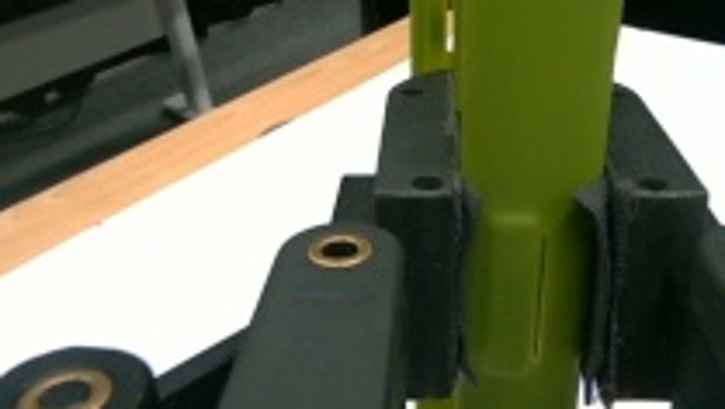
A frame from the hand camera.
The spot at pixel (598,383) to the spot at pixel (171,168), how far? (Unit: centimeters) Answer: around 46 cm
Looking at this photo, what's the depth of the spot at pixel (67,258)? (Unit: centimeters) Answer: around 42 cm
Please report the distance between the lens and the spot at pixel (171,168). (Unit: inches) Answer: around 21 in
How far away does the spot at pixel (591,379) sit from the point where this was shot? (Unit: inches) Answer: around 4 in
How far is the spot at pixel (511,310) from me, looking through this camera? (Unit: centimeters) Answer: around 9 cm
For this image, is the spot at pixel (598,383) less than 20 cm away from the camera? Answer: yes
